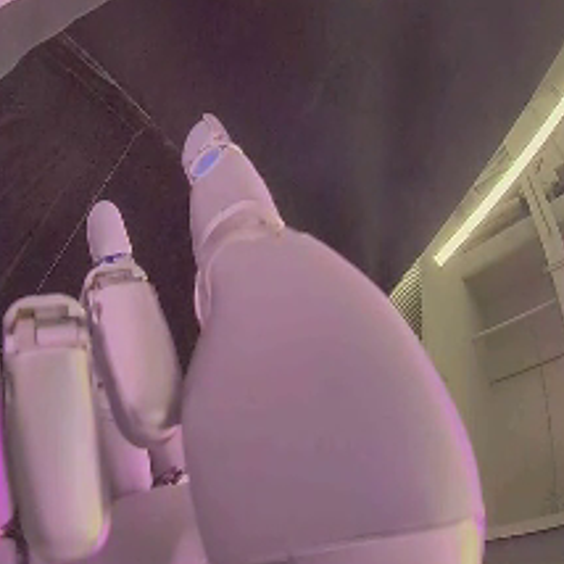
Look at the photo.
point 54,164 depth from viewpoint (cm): 69.0
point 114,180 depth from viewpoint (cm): 81.2
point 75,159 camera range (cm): 73.3
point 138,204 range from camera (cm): 86.0
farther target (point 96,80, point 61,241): point 96,80
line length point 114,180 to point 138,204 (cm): 8.1
